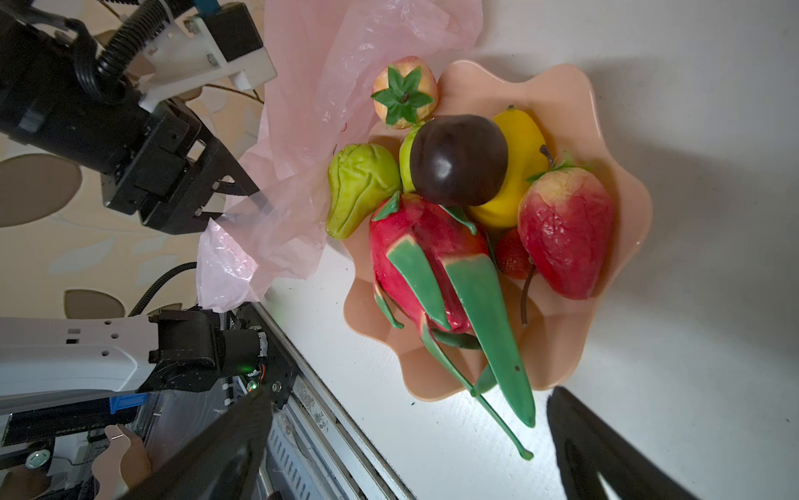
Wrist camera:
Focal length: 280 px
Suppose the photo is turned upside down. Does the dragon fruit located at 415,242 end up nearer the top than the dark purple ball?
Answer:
yes
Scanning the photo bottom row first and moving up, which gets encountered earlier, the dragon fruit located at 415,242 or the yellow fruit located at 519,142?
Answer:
the dragon fruit
